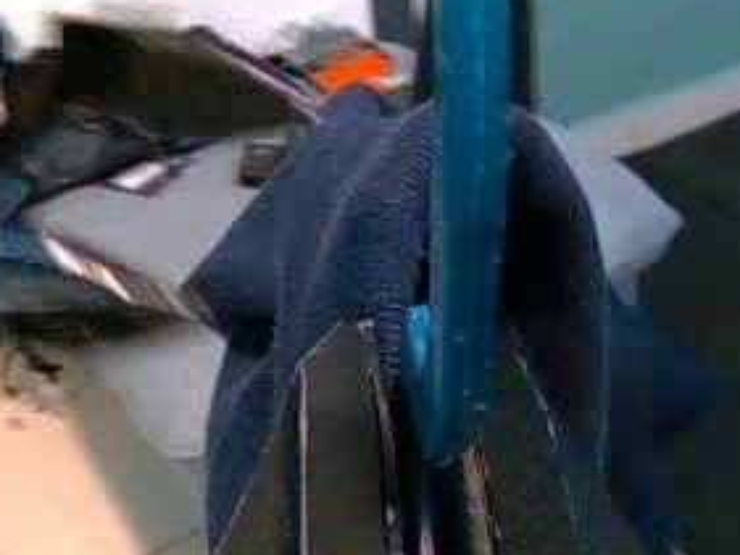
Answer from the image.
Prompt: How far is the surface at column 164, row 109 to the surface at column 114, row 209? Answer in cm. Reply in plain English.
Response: Around 2.8 centimeters, point to point.

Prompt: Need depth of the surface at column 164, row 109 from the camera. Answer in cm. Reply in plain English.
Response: About 21.6 centimeters from the camera.

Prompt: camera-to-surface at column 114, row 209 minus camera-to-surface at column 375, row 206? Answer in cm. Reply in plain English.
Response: Something like 9.4 centimeters.

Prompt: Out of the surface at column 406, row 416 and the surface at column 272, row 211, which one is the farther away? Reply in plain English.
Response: I'd go with the surface at column 272, row 211.

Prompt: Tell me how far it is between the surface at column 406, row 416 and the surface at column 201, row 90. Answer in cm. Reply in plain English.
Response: Just about 14.1 centimeters.

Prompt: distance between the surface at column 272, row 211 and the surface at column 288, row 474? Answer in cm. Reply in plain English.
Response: I'd say 7.5 centimeters.

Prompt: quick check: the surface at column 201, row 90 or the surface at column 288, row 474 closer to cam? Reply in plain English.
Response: That would be the surface at column 288, row 474.

